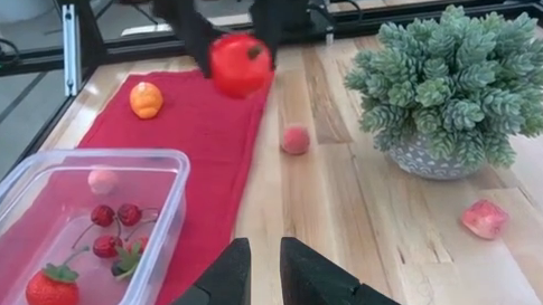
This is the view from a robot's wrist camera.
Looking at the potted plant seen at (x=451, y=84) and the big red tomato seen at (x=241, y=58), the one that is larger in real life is the potted plant.
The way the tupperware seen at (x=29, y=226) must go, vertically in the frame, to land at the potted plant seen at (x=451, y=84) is up.
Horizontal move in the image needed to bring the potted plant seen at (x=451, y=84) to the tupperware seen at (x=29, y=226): left.
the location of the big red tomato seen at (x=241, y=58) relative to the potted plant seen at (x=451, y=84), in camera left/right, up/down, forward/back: 153 millimeters left, 31 millimeters up and 36 millimeters forward
